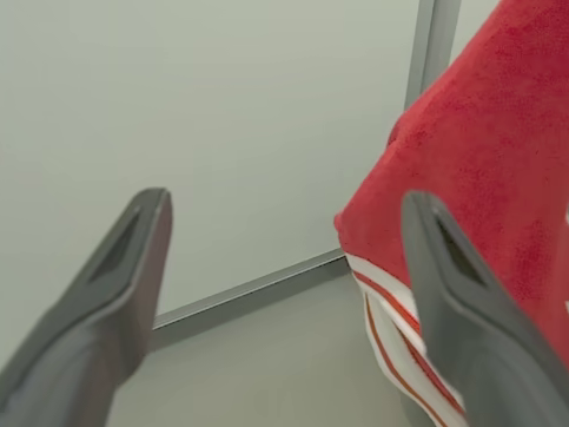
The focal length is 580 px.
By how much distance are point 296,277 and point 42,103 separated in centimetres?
52.8

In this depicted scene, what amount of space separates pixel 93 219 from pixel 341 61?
0.359m

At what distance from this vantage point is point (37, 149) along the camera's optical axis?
21.81 inches

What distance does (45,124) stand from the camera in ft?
1.792

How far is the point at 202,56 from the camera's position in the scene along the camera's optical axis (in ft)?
1.991

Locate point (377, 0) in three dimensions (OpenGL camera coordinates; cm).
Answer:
(11.9, 26.9, -70.8)

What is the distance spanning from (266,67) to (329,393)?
42.5 centimetres

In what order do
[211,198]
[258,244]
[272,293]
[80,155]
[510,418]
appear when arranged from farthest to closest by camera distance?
[272,293] > [258,244] > [211,198] > [80,155] > [510,418]

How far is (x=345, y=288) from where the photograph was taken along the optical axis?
933mm

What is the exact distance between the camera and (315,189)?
803mm

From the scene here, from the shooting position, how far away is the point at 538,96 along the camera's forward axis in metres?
0.171

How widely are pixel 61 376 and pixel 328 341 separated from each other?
0.791m

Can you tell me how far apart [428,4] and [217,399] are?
0.593 m

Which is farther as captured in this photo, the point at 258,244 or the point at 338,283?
the point at 338,283

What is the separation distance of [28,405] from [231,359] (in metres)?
0.759

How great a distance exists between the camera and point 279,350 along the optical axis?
81.7cm

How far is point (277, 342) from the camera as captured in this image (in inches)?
32.76

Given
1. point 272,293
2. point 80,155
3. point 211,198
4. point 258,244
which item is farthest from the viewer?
point 272,293

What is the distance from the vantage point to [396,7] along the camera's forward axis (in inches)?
28.74

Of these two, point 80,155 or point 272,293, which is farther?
point 272,293

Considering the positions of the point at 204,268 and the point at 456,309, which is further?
the point at 204,268

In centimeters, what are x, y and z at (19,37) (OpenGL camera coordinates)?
(-23.6, 15.8, -49.4)

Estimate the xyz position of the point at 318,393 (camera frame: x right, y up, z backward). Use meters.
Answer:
(0.046, -0.233, -0.762)
